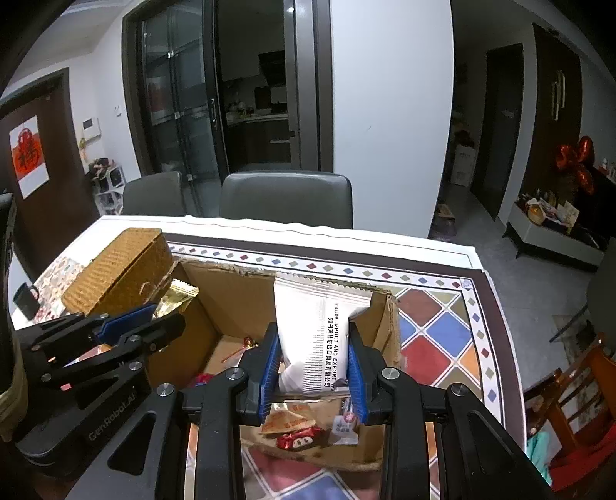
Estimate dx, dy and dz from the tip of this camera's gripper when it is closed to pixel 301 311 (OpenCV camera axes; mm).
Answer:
(-6, -15, -20)

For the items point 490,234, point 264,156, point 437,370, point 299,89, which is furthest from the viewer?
point 264,156

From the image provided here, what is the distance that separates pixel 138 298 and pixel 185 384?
0.221m

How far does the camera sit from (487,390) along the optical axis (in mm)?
233

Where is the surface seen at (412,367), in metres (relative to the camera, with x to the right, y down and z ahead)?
(0.139, 0.142, 0.286)

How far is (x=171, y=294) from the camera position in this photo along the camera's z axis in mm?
159

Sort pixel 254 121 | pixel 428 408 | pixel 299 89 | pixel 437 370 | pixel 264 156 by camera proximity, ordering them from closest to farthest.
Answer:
pixel 428 408, pixel 437 370, pixel 299 89, pixel 254 121, pixel 264 156

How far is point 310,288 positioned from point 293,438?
0.192 meters

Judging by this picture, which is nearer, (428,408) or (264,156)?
(428,408)

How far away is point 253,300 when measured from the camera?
9.81 inches

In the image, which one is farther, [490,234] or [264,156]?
[264,156]

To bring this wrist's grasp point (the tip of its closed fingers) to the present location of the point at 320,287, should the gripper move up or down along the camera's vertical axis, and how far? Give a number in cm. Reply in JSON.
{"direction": "up", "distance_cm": 2.5}

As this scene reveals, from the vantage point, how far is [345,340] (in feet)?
0.326

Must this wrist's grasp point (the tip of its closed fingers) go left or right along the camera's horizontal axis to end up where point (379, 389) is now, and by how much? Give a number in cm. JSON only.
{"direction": "right", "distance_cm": 2.2}

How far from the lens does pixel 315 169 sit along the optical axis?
1345mm

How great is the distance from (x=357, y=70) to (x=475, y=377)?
1216mm

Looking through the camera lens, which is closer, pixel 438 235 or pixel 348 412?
pixel 348 412

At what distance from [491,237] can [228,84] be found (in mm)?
3987

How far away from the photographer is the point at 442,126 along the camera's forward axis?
2.922ft

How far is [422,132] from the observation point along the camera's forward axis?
945 millimetres

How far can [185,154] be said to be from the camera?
1.419 metres

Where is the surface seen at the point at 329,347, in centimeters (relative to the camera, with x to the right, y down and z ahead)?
(0.8, 3.5, 9.6)

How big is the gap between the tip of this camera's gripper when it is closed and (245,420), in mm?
72

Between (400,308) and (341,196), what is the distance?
313 millimetres

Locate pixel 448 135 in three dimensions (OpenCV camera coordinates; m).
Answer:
(0.683, -0.643, 0.912)

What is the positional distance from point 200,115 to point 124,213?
0.899 m

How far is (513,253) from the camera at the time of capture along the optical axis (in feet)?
5.230
